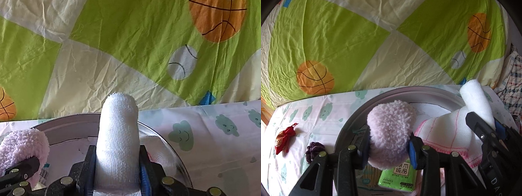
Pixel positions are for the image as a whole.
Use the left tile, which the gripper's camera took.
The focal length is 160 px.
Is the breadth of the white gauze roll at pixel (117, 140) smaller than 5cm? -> Yep.
